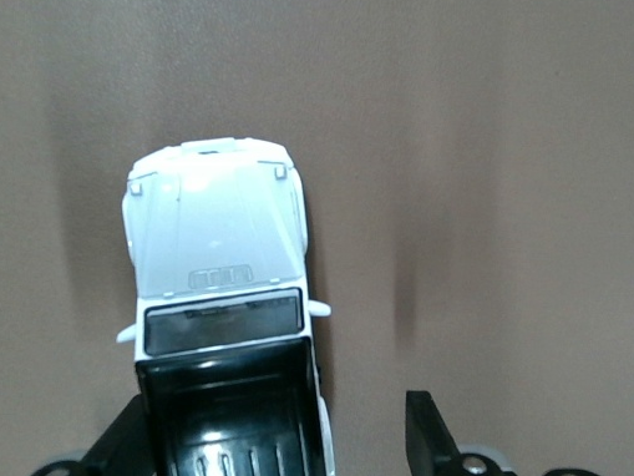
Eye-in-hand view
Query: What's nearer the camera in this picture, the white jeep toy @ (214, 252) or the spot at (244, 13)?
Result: The white jeep toy @ (214, 252)
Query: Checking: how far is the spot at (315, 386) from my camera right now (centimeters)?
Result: 12.5 centimeters
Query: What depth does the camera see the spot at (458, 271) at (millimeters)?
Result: 175 millimeters
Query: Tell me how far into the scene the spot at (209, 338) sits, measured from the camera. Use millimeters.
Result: 121 millimeters
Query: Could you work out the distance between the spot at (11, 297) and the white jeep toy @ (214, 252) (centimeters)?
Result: 8.0 centimeters
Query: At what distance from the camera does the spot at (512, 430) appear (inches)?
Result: 7.4 inches
